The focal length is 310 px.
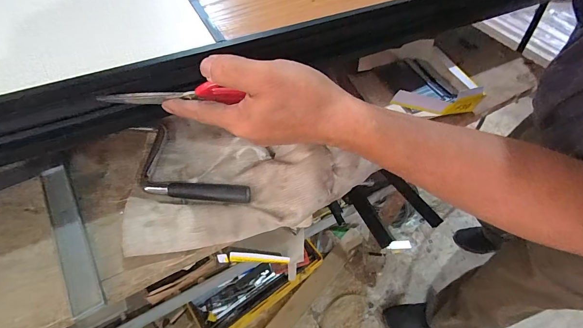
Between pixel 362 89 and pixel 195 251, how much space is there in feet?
1.120

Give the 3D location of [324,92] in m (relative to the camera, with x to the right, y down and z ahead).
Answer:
(0.025, -0.055, 0.240)

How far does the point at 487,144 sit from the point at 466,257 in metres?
1.144

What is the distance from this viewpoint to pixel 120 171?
1.243ft

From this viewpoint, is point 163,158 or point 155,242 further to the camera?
point 163,158

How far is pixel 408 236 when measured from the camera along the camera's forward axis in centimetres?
126.7

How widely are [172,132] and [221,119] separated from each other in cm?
16.6

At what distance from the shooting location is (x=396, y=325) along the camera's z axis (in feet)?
3.517

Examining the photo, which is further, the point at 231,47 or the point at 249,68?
the point at 231,47

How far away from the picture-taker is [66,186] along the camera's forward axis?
35.6 centimetres

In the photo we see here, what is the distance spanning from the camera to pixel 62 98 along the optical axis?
10.69 inches

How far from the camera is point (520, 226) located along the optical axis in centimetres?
25.5

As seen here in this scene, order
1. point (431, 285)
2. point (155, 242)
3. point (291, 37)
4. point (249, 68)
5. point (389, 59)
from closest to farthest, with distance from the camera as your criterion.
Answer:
point (249, 68)
point (155, 242)
point (291, 37)
point (389, 59)
point (431, 285)

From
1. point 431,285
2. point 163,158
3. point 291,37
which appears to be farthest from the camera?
point 431,285

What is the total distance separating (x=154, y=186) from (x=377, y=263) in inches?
36.52

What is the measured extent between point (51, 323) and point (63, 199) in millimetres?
129

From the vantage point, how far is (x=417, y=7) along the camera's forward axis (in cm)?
40.3

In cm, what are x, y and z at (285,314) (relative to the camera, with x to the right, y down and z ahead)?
(-2.0, 51.2, 106.2)

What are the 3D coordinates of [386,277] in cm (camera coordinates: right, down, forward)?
(35.8, 43.0, 117.4)

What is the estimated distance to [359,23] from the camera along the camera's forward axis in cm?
37.5

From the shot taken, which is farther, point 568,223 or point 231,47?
point 231,47

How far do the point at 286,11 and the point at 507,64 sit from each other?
0.424 meters

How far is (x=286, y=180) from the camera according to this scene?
0.322 metres
